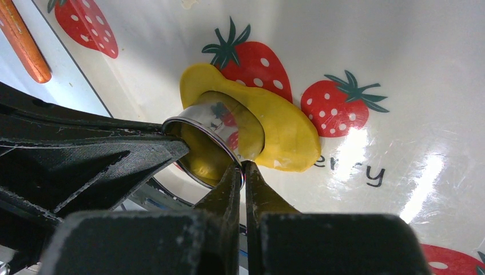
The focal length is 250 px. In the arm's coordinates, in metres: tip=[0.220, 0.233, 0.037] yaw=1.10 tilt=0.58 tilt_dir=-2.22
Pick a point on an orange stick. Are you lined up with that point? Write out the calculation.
Orange stick: at (12, 26)
Going straight down, the gripper lands at: (256, 151)
Offset right in the picture: about -0.266 m
Offset up in the picture: about 0.027 m
Picture right, in the arm's axes = (cos(yaw), sin(yaw)) = (cos(1.10), sin(1.10)) = (0.454, 0.891)
Picture up, in the arm's axes = (-sin(yaw), cos(yaw)) = (-0.891, 0.454)
Move = offset right * picture right + offset up * picture up = -0.266 * (0.454, 0.891) + 0.027 * (-0.891, 0.454) = (-0.145, -0.225) m
Target = tip + move = (0.220, 0.233) + (-0.145, -0.225) = (0.075, 0.008) m
Length of the move = sqrt((-0.145)^2 + (-0.225)^2) = 0.268 m
Lined up (within 0.02 m)? 0.268 >= 0.02, so no
